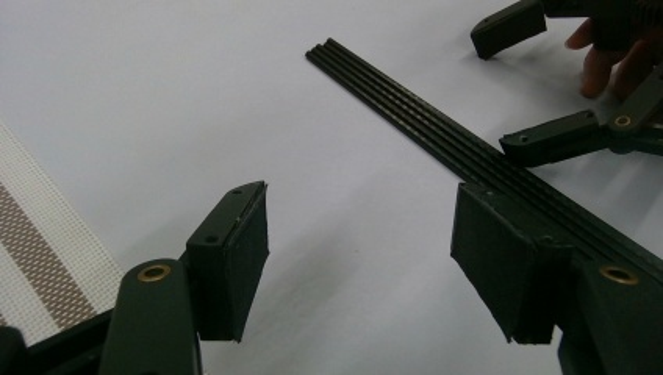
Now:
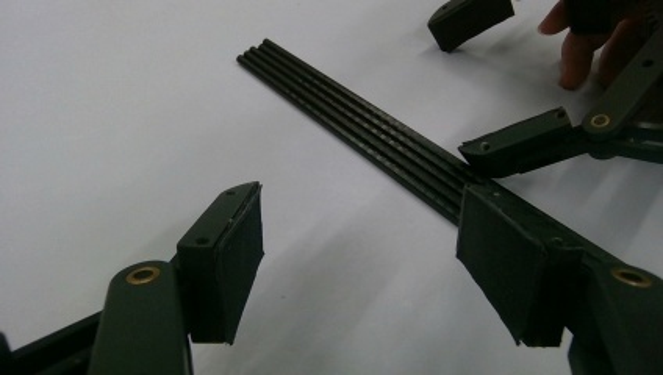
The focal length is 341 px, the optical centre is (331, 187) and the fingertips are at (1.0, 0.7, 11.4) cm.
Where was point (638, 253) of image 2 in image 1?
[645, 234]
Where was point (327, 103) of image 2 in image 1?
[384, 97]
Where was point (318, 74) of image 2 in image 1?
[374, 70]
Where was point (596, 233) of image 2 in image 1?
[611, 216]
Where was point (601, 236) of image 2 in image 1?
[616, 218]
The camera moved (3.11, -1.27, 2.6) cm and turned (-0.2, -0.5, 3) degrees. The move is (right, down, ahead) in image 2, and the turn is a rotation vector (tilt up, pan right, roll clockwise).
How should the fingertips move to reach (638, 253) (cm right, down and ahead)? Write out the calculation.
Same point in image 1: (645, 234)
Lens distortion: small
Corrected for the turn = (645, 234) rotated by (0.2, 0.5, -3) degrees = (652, 216)
Parallax in y = 216 - 253 = -37 px
Pixels from centre = 216 - 187 = 29 px
Depth = (focal length * move down - pixels from centre * move ahead) / parallax = (341 * (-1.27) - 29 * 2.6) / (-37) = (-433.07 - 75.4) / (-37) = -508.47 / (-37) = 13.7 cm
Right of the camera ~ 12.5 cm
Down from the camera ~ 2.7 cm
From the fingertips = (right, down, depth) - fingertips = (12.5, 2.7, 13.7) - (1.0, 0.7, 11.4) = (11.5, 2.0, 2.3) cm
Would the fingertips close on that exact spot? no
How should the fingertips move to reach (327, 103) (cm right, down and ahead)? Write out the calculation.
Same point in image 1: (384, 97)
Lens distortion: small
Corrected for the turn = (384, 97) rotated by (0.2, 0.5, -3) degrees = (382, 93)
Parallax in x = 382 - 327 = 55 px
Pixels from centre = 382 - 331 = 51 px
Depth = (focal length * move right - pixels from centre * move ahead) / parallax = (341 * 3.11 - 51 * 2.6) / 55 = (1060.51 - 132.6) / 55 = 927.91 / 55 = 16.9 cm
Right of the camera = (x - centre x) * depth / focal length = (327 - 331) * 16.9 / 341 = -0.2 cm
Down from the camera = (y - centre y) * depth / focal length = (103 - 187) * 16.9 / 341 = -4.2 cm
From the fingertips = (right, down, depth) - fingertips = (-0.2, -4.2, 16.9) - (1.0, 0.7, 11.4) = (-1.2, -4.9, 5.5) cm
Would the fingertips close on that exact spot? no
